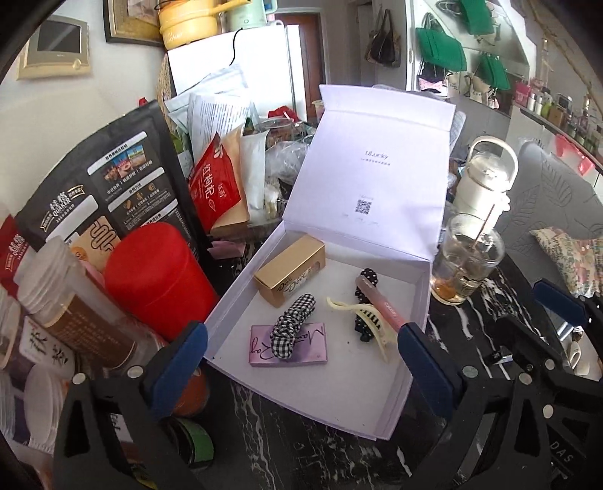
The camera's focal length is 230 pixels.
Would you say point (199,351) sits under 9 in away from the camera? yes
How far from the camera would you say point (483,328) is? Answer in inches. 9.7 in
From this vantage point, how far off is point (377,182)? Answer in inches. 12.0 in
